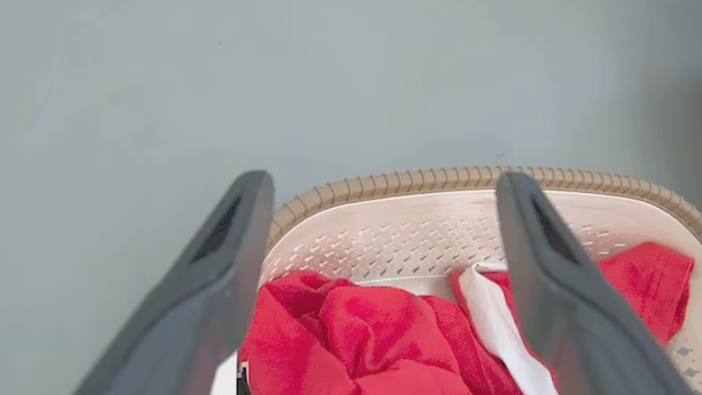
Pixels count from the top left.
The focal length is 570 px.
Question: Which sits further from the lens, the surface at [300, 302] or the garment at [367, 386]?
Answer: the surface at [300, 302]

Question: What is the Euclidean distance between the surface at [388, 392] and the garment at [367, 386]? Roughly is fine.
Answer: 1 cm

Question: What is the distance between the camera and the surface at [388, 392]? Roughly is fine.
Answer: 27 cm

